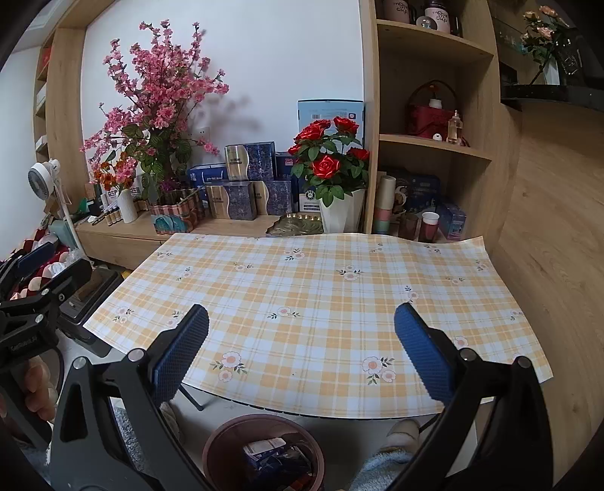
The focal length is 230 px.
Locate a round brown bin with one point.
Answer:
(215, 442)

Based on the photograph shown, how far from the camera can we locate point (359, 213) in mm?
798

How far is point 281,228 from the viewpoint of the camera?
923 millimetres

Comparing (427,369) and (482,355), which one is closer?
(427,369)

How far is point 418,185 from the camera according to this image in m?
0.898

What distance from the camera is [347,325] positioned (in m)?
0.467

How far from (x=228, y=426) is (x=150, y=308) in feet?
1.167

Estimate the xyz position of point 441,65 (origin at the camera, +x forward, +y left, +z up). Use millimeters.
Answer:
(643, -601, 764)

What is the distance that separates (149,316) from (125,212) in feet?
3.121

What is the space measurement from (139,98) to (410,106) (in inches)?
45.37

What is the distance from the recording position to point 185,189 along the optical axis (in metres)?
1.088

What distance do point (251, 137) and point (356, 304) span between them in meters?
0.904

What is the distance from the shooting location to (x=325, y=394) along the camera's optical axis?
1.087 ft

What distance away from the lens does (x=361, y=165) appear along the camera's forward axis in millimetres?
687

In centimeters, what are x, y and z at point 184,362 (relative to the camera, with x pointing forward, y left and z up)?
(8.2, 5.1, -5.2)

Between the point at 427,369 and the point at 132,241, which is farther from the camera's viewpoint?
the point at 132,241

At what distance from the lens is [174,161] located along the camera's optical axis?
1.111 m

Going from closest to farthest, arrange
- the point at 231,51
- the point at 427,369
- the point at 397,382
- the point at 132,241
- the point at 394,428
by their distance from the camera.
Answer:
the point at 427,369 → the point at 397,382 → the point at 394,428 → the point at 231,51 → the point at 132,241
